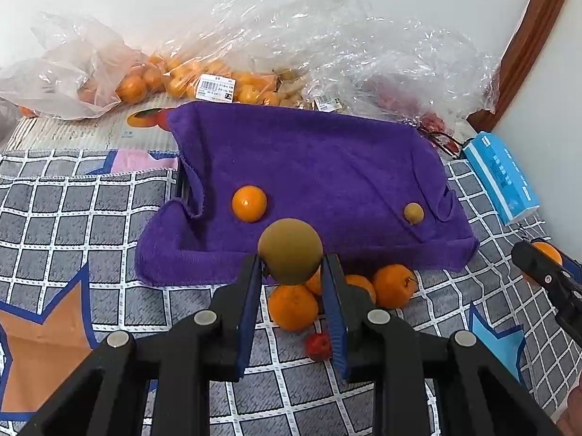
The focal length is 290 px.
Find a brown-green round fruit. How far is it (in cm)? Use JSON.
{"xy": [290, 251], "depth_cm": 11.2}
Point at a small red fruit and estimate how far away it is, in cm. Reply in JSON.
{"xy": [319, 345], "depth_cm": 20.7}
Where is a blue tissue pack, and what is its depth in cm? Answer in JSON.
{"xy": [503, 173], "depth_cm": 37.3}
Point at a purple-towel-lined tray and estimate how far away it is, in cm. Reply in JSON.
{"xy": [319, 163], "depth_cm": 35.8}
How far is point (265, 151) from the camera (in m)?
0.349
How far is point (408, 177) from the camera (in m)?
0.384
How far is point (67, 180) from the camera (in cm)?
25.4
